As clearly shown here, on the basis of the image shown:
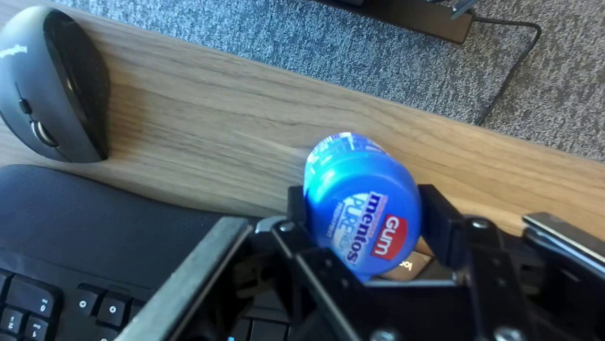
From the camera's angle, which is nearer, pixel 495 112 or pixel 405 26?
pixel 405 26

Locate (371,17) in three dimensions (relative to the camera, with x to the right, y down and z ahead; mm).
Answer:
(176, -382, 870)

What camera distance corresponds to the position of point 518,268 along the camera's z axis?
0.12 metres

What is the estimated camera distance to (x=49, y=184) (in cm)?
24.5

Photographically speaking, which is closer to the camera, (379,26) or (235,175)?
(235,175)

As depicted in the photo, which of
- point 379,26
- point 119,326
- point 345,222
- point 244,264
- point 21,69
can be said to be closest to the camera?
point 244,264

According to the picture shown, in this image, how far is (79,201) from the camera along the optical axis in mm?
243

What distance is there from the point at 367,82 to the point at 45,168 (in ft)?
2.71

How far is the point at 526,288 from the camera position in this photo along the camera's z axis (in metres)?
0.12

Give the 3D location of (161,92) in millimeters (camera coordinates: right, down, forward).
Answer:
(-99, -55, 245)

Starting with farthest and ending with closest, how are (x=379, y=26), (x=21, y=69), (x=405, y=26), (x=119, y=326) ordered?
(x=379, y=26), (x=405, y=26), (x=119, y=326), (x=21, y=69)

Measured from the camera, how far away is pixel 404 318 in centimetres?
8.4

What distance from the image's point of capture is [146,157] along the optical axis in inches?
9.91

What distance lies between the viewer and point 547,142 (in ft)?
3.09

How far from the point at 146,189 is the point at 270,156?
0.312 ft

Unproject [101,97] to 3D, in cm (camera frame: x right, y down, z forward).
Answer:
(-13.7, -5.0, 23.8)

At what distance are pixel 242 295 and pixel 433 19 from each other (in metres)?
0.91

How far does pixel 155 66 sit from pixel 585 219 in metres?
0.32

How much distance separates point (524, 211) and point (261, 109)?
199mm

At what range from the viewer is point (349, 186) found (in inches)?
5.69

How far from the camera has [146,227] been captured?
242 millimetres

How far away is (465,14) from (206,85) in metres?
0.82

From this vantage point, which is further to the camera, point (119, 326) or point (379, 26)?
point (379, 26)
